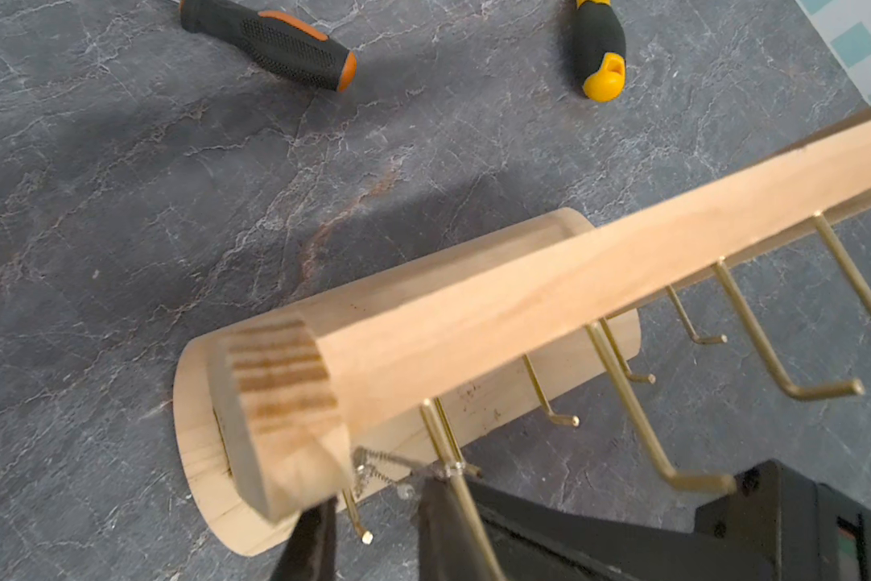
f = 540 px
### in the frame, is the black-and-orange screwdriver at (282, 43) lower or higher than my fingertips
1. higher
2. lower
1.

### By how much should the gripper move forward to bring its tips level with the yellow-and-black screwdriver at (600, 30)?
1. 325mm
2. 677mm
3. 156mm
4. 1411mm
1.

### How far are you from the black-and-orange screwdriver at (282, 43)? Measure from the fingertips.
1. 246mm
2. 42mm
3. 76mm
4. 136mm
1.

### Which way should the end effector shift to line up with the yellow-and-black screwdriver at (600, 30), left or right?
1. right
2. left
1.

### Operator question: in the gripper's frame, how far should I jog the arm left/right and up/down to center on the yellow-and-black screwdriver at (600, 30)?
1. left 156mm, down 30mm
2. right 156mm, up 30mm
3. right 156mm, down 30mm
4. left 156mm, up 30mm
2.

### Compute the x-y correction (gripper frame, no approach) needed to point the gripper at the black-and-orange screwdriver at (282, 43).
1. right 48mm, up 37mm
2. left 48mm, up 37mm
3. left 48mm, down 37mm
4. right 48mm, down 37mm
2.

